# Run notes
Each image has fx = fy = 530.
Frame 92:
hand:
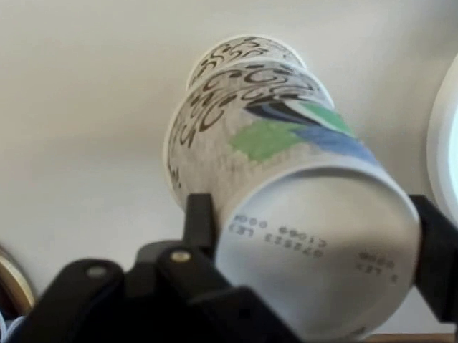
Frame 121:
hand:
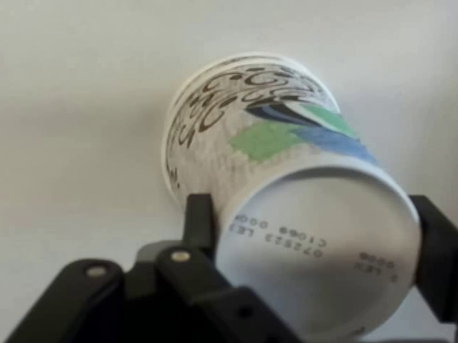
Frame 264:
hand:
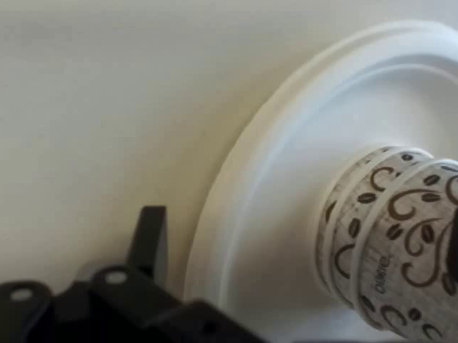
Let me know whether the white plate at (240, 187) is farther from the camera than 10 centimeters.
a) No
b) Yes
b
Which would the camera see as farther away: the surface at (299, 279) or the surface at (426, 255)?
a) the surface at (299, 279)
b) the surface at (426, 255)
a
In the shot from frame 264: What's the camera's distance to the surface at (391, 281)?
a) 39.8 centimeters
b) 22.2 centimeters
b
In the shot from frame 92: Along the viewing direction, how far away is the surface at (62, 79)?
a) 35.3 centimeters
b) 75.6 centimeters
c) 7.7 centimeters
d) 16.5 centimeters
a
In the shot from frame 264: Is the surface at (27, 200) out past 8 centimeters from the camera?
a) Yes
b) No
a
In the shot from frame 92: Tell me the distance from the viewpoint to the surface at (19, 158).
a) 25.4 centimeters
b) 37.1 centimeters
b
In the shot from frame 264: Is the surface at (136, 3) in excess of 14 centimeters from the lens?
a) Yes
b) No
a
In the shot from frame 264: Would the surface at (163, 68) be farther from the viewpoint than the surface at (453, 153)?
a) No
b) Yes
a
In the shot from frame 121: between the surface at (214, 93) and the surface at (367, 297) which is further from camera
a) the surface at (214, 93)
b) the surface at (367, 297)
a
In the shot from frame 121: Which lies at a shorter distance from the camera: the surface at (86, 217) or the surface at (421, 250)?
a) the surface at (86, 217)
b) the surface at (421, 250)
b
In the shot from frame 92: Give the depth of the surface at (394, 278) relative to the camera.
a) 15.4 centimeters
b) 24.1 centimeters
a
